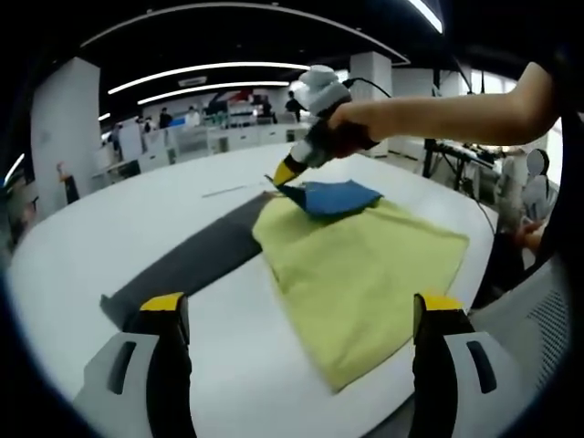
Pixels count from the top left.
camera-to-yellow shirt at column 365, row 274 distance: 24.6 cm
deeper of the dark grey template at column 192, row 259 and the spot at pixel column 344, row 63: the spot at pixel column 344, row 63
distant one of the spot at pixel column 427, row 329, the spot at pixel column 252, row 192: the spot at pixel column 252, row 192
